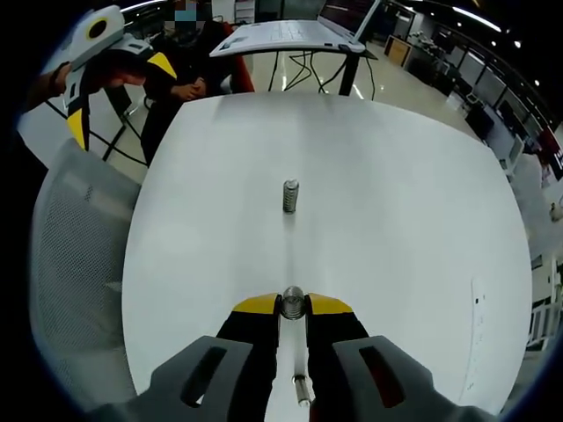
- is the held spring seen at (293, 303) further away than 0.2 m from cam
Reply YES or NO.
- NO
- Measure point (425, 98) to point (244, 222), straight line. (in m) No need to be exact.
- 3.73 m
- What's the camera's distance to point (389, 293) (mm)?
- 194 mm
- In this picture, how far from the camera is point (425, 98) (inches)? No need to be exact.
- 84 in
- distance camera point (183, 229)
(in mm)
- 216 mm
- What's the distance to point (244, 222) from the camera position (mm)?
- 224 mm
